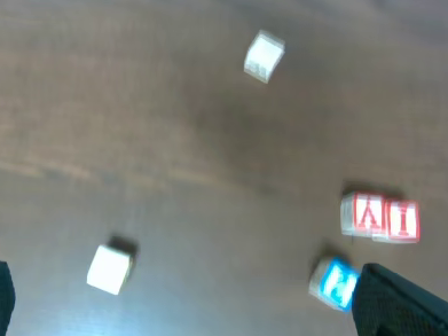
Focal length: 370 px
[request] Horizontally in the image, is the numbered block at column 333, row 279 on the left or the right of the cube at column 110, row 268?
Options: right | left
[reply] right
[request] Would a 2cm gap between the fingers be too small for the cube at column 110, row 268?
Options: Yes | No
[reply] Yes
